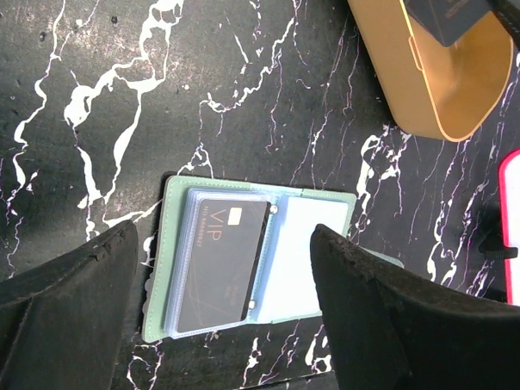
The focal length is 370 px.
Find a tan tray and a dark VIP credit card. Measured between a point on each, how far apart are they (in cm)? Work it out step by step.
Tan tray: at (443, 82), depth ≈ 31.2 cm
Dark VIP credit card: at (231, 219), depth ≈ 22.7 cm
Gap in the image plane ≈ 21.1 cm
Depth gap = 31.2 - 22.7 = 8.5 cm
Total distance = √(gap in the image plane² + depth gap²) = √(21.1² + 8.5²) = 22.7 cm
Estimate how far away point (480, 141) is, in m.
0.376
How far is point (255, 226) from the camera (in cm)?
23.8
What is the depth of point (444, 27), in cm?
23.0
